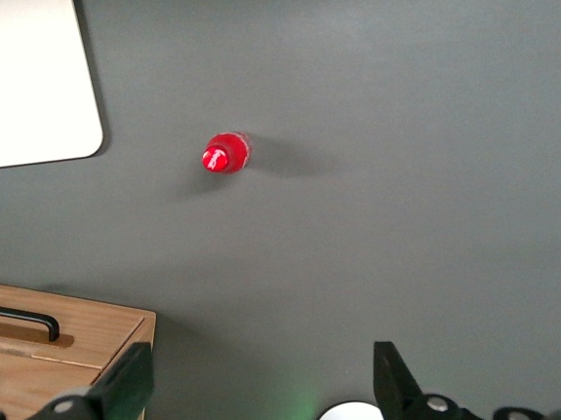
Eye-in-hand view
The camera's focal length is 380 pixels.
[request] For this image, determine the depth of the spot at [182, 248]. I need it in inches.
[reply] 23.4 in
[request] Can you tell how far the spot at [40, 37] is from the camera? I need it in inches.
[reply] 20.7 in
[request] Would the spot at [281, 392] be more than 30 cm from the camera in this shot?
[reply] yes
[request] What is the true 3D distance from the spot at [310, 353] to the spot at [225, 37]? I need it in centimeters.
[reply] 51.6 cm
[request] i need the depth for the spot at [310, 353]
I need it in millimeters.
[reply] 638 mm
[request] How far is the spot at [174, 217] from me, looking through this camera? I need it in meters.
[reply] 0.585 m
